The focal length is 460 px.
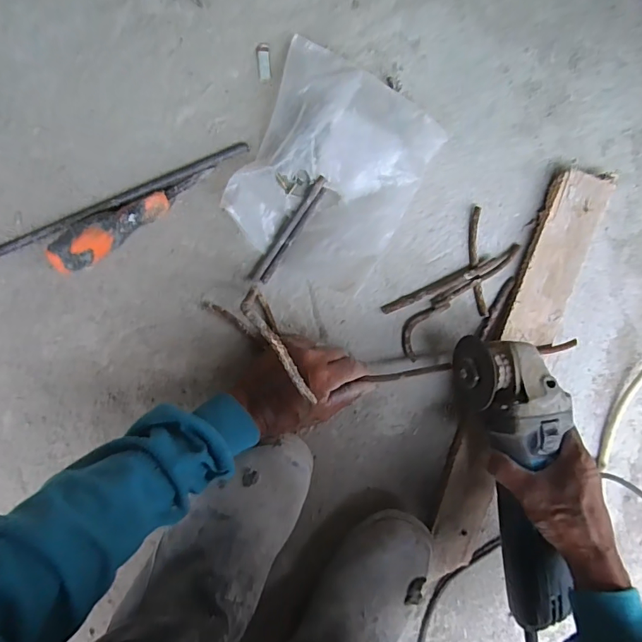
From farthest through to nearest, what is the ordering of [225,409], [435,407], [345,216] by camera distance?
[435,407], [345,216], [225,409]

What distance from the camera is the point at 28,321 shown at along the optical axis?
0.424m

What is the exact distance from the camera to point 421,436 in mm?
494

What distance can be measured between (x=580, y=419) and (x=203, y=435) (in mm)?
423

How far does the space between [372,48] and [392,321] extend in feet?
0.891

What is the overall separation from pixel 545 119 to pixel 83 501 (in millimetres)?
540

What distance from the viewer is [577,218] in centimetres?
47.3

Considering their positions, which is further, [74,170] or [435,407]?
[435,407]

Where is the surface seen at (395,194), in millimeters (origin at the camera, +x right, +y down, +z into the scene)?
(73, -124, 448)

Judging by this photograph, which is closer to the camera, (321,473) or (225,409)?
(225,409)

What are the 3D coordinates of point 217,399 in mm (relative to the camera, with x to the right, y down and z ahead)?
(-92, 69, 405)

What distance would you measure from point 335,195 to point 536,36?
27.1 cm

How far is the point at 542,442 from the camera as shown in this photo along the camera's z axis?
40.8 centimetres

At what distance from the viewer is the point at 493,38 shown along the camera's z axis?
469mm

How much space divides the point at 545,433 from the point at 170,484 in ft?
1.049

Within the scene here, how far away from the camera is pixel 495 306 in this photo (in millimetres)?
487

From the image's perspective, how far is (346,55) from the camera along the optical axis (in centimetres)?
44.6

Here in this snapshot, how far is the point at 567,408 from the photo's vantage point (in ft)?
1.358

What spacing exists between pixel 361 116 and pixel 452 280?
0.611 ft

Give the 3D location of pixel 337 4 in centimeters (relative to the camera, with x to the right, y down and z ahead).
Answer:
(1.6, -30.7, 44.3)

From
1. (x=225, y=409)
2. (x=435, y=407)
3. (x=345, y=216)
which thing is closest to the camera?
(x=225, y=409)

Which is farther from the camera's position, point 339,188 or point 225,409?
point 339,188

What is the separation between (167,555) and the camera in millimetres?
413
